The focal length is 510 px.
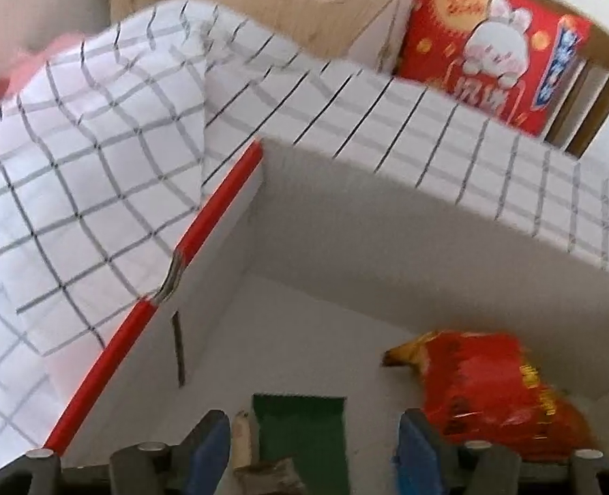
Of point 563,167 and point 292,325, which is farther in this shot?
point 563,167

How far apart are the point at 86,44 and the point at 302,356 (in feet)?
1.21

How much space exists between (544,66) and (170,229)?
2.821 feet

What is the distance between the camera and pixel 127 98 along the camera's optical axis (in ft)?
1.39

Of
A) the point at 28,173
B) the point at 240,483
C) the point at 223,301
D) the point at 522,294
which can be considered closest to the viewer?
the point at 240,483

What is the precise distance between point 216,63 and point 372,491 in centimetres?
40.2

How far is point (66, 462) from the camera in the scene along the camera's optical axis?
0.16 m

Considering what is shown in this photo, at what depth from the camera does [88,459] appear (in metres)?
0.18

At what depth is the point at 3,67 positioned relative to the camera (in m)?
0.50

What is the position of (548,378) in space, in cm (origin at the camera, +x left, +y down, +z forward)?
(-17.0, 8.8, 31.9)

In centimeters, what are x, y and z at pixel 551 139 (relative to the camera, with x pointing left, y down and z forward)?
(-56.7, -26.1, 107.0)

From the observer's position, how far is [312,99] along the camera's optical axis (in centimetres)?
50.4

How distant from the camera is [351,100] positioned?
516 mm

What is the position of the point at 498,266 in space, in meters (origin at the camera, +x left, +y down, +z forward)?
(-0.113, 0.010, 0.282)

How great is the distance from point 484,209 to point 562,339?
0.17 meters

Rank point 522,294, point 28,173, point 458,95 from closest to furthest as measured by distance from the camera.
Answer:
point 522,294 → point 28,173 → point 458,95

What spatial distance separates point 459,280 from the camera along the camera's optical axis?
11.75 inches

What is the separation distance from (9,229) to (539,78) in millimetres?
962

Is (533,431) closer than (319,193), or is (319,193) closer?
(533,431)

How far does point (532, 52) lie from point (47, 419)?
3.269 feet

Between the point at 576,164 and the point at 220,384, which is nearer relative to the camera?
the point at 220,384

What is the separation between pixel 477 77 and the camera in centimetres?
93.8

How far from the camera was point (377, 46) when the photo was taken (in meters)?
0.77
